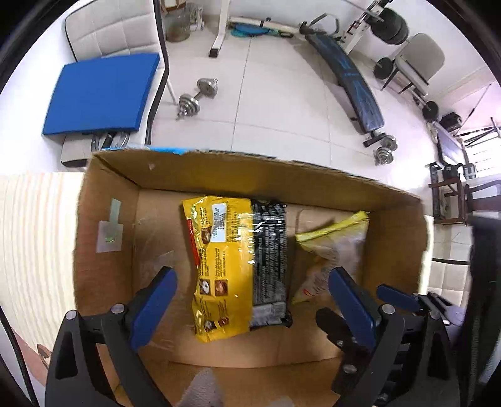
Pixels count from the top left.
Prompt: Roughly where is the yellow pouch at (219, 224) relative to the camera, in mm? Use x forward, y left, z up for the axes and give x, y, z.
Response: (186, 32, -15)

